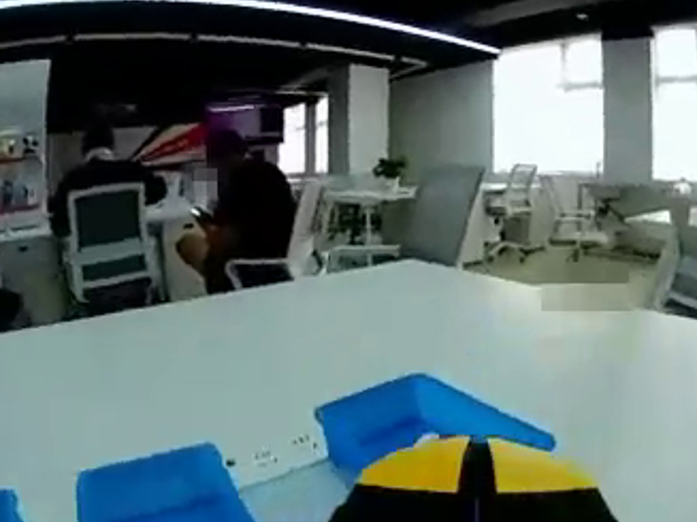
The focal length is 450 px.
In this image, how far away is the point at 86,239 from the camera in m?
2.070

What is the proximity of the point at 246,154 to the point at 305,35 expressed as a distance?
124.95 inches

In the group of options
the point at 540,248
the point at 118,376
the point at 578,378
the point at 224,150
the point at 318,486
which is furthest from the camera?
the point at 540,248

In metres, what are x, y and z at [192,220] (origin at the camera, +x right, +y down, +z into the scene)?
(-0.892, -0.213, 2.440)

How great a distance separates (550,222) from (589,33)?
7.270ft

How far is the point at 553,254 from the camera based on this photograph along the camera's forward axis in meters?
4.215

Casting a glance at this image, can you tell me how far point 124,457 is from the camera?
1.252 ft

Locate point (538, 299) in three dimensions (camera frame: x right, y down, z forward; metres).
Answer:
(0.351, 0.075, 0.785)

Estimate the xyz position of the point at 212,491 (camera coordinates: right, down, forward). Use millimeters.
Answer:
(-119, 180, 317)

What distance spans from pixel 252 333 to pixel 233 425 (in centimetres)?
27.7

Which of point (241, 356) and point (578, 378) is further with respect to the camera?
point (241, 356)

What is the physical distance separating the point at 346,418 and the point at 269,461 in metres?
0.085

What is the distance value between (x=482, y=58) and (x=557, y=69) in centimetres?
98.7

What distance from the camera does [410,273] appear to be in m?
1.046

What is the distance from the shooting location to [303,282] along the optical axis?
3.325 feet

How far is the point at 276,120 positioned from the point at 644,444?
10.214ft

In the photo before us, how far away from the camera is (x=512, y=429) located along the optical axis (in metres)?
0.322

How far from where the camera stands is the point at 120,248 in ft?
7.209

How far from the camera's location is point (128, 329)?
0.747 m

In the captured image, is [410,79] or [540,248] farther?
[410,79]

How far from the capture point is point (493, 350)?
22.98 inches

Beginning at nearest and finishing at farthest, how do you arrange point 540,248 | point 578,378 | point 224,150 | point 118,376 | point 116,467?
point 116,467 → point 578,378 → point 118,376 → point 224,150 → point 540,248

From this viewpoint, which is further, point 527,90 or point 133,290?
point 527,90
